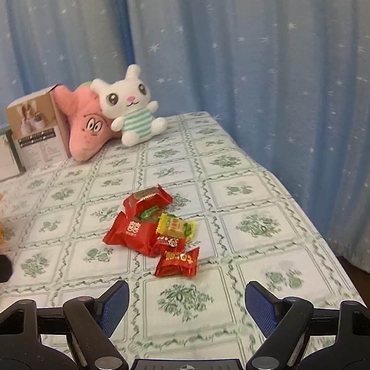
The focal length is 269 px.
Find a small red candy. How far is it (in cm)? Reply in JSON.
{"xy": [177, 263], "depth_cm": 27.9}
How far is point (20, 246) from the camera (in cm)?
36.8
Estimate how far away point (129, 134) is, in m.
0.569
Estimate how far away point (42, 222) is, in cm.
41.0
